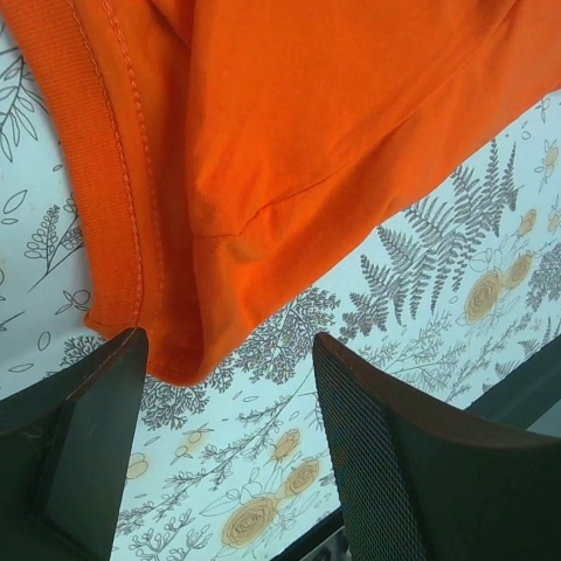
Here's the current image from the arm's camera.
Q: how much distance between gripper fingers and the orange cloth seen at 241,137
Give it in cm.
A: 6.5 cm.
